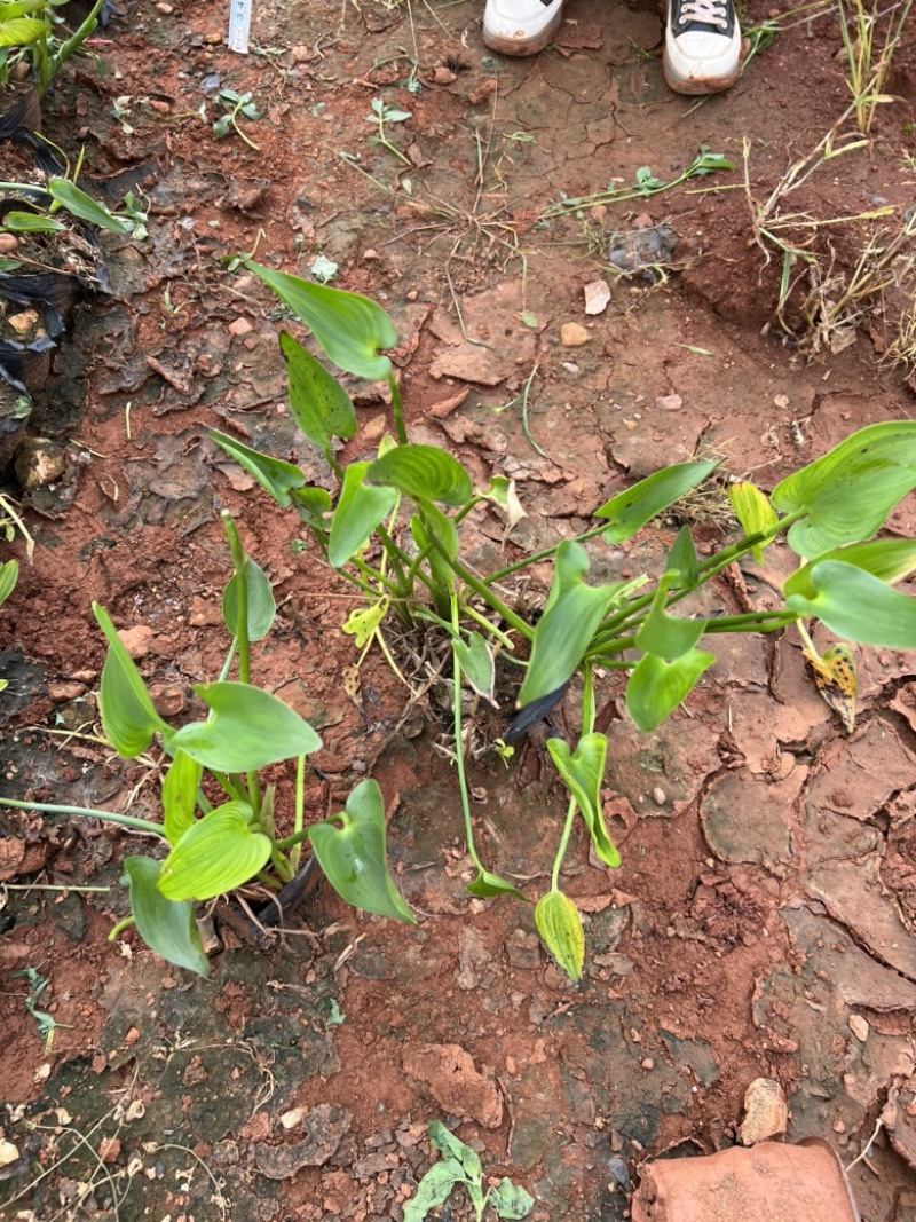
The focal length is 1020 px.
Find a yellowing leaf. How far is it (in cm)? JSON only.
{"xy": [562, 931], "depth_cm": 74.0}
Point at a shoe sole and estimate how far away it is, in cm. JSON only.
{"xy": [524, 41], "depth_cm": 137.4}
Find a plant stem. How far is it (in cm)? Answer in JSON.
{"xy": [242, 632], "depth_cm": 75.9}
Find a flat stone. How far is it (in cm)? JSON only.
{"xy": [456, 1081], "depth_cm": 83.4}
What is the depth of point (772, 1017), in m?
0.875
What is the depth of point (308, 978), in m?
0.860
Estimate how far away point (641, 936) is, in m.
0.896
